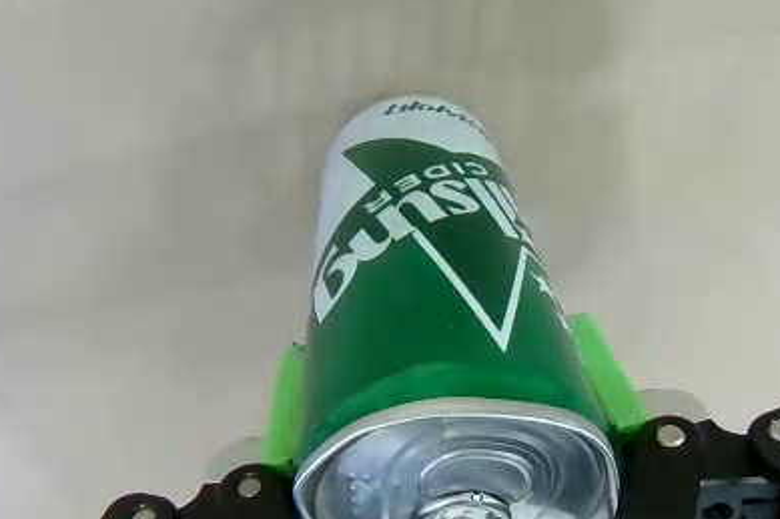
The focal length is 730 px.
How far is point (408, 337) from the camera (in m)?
0.114
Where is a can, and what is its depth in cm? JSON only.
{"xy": [454, 487], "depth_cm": 10.5}
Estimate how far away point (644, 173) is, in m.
0.234
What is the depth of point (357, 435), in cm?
10.1
